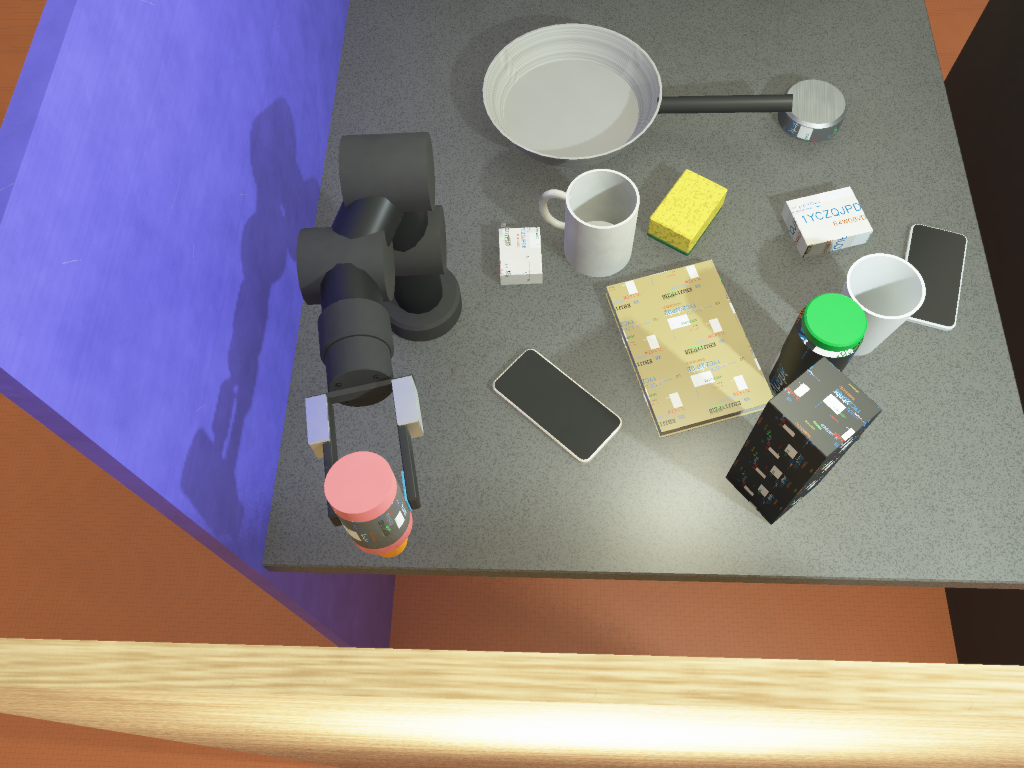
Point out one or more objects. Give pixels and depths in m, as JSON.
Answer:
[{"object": "can", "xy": [814, 111], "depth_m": 1.152}, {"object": "phone", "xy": [937, 273], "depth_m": 1.071}]

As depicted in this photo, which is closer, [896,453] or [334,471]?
[334,471]

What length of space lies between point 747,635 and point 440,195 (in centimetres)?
108.6

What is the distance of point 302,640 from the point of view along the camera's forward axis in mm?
1742

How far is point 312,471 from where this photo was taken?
3.265 ft

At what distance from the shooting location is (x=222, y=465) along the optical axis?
831mm

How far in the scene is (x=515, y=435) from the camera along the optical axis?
3.301 feet

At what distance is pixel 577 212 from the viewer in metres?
1.09

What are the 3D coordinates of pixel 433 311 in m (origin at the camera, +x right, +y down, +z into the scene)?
(-0.093, -0.086, 1.040)

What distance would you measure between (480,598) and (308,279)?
42.83 inches

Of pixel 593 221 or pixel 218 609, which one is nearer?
pixel 593 221

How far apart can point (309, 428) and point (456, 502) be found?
0.899 ft

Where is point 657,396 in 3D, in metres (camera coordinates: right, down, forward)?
(0.167, 0.014, 1.001)

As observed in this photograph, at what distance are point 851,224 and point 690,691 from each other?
85.6 centimetres

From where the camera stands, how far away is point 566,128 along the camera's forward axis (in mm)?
1193

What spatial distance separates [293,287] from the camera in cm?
105.3

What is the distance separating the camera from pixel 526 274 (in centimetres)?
107.3

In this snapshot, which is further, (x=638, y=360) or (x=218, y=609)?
(x=218, y=609)
